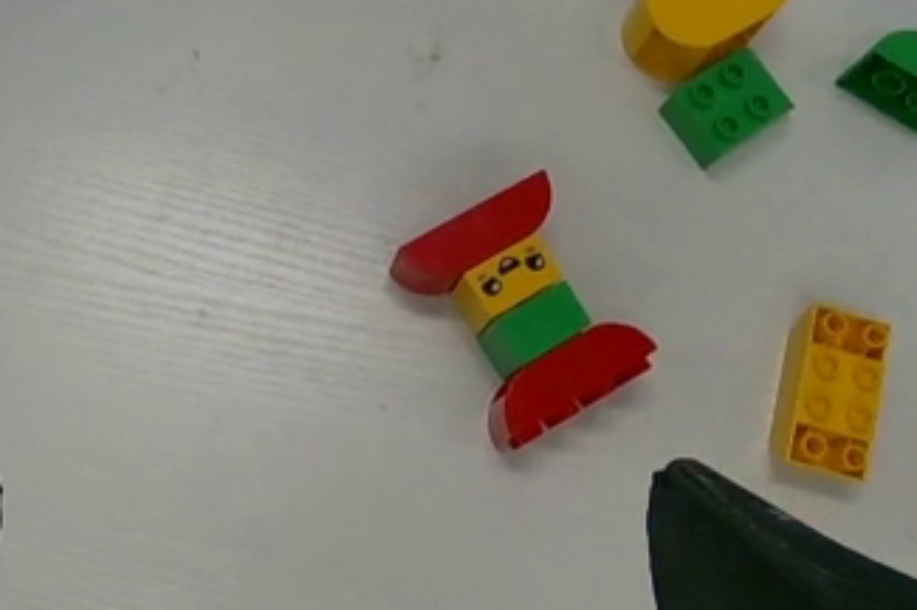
Is the green brick at (545, 320) in the direction the gripper goes when it moves right in the camera image?
yes
Would it be wrong to say the green lego at (735, 97) is in the right half of the picture?
no
To help a person at the camera spot the green brick at (545, 320), should I tell them it's right or left of the green lego at (735, 97)?
left
